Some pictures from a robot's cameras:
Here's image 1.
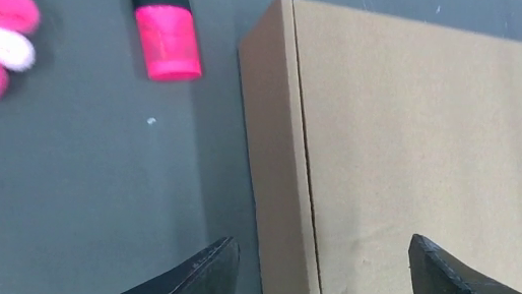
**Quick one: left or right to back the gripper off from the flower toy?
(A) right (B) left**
(A)

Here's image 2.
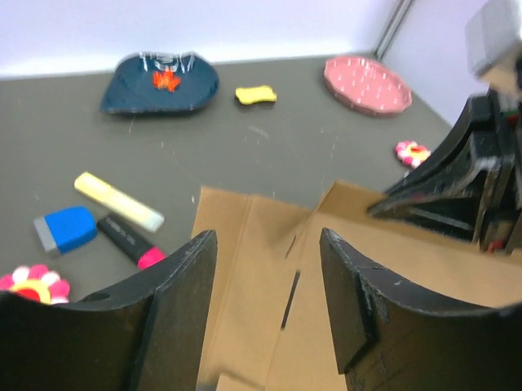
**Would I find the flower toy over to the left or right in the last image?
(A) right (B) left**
(B)

